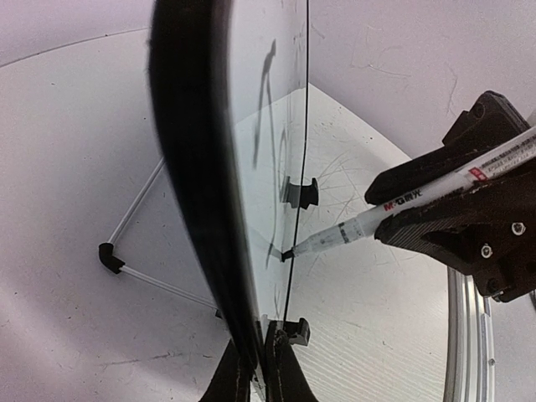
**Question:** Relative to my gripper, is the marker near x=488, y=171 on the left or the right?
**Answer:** Right.

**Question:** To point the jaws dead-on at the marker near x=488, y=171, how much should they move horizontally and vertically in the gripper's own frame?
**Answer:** Right: 81 mm and up: 61 mm.

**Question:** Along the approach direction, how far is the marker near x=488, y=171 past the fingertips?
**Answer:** 14 mm.

